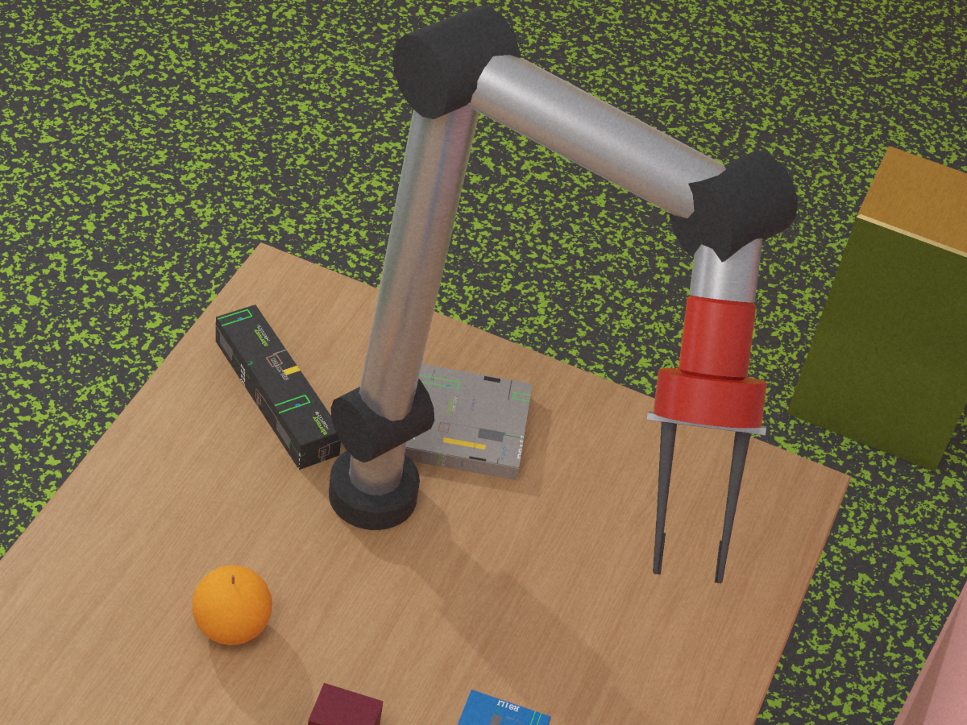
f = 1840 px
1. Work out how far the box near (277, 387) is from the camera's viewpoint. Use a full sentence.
Seen from the camera, the box near (277, 387) lies at a depth of 1.86 m.
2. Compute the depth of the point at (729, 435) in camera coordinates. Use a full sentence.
The range from the camera to the point at (729, 435) is 1.94 m.
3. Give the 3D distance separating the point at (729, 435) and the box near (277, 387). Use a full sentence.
distance from the point at (729, 435) to the box near (277, 387) is roughly 0.48 m
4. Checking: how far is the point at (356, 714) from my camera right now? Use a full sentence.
The camera sees the point at (356, 714) at a depth of 1.61 m.
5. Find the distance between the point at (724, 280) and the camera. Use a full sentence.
The distance between the camera and the point at (724, 280) comes out to 1.40 m.
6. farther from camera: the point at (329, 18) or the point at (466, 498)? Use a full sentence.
For the point at (329, 18) versus the point at (466, 498), the deeper object is the point at (329, 18).
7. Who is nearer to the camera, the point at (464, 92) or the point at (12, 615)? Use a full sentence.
Weighing the point at (464, 92) against the point at (12, 615) for camera distance, the nearer is the point at (464, 92).
